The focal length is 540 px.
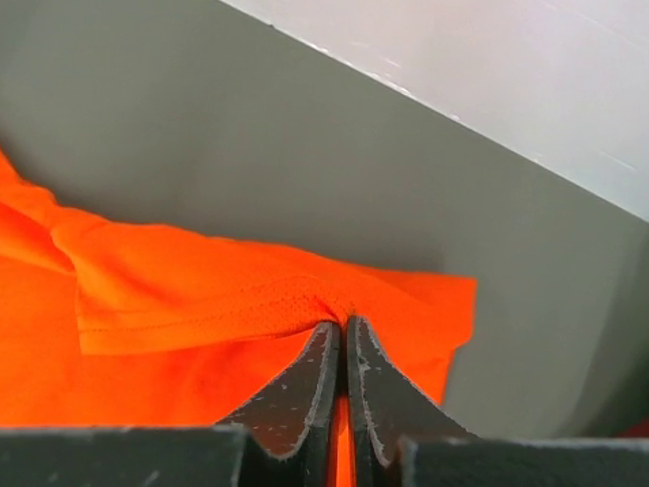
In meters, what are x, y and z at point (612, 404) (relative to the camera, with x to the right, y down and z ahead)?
(0.157, 0.088, 0.277)

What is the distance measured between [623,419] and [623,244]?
0.099 metres

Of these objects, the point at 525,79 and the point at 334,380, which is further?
the point at 525,79

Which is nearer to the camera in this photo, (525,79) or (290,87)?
(525,79)

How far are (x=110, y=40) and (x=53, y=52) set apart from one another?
27mm

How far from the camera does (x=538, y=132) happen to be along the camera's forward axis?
27.5cm

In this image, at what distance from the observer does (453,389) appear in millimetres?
265

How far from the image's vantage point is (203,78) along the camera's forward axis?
0.278m

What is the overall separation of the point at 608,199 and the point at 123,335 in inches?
10.51

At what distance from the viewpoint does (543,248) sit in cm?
28.9

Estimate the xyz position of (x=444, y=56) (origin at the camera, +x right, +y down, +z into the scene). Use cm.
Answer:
(5.8, -8.9, 25.4)

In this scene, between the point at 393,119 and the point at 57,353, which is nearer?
the point at 57,353

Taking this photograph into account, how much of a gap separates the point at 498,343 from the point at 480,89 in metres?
0.131

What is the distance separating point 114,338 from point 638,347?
0.271 m

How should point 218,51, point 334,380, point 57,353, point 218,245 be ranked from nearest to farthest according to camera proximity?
point 334,380 → point 218,245 → point 57,353 → point 218,51

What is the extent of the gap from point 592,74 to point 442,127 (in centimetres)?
8.7

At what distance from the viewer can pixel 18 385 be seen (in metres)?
0.237

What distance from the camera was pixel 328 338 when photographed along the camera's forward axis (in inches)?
4.83

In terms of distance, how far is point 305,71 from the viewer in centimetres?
28.8

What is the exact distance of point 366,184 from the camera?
28.0 centimetres

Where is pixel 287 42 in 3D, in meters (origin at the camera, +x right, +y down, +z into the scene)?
(-0.019, -0.107, 0.289)

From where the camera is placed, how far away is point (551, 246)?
0.951ft

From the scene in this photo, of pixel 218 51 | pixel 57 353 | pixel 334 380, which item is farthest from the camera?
pixel 218 51
